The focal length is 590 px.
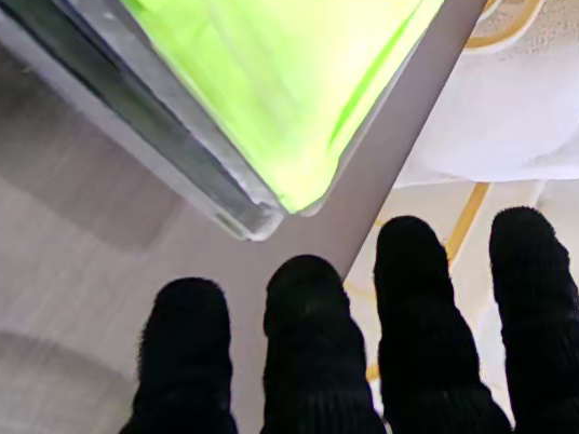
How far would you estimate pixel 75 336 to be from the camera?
0.800 feet

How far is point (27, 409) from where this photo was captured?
23.9 cm

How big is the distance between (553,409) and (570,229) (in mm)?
299

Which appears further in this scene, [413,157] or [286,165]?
[413,157]

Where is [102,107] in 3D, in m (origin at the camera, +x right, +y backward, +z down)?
(-0.045, -0.160, -0.028)

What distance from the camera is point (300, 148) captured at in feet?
0.698

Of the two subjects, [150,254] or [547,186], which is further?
[547,186]

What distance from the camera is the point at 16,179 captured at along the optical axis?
0.635 feet

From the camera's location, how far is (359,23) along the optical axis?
206mm

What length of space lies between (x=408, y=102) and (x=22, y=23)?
0.326 meters

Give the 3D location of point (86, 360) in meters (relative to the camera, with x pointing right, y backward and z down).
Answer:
(-0.073, -0.254, 0.052)

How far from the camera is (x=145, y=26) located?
5.30 inches

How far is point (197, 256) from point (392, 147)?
196 mm

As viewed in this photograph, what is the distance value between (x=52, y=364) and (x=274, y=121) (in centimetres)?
12.0

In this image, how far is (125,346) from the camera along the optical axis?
0.890 feet

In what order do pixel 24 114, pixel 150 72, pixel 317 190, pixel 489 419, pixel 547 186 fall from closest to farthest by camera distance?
pixel 489 419 → pixel 150 72 → pixel 24 114 → pixel 317 190 → pixel 547 186

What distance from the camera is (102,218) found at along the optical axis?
0.752 ft

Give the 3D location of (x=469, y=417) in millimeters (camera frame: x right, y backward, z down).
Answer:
(31, -103, 35)

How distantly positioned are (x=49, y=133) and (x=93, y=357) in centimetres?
10.0

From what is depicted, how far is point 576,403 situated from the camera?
9.7 cm

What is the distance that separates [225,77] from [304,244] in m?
0.222

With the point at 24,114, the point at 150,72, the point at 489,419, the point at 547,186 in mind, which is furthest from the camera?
the point at 547,186

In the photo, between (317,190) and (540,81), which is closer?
(317,190)
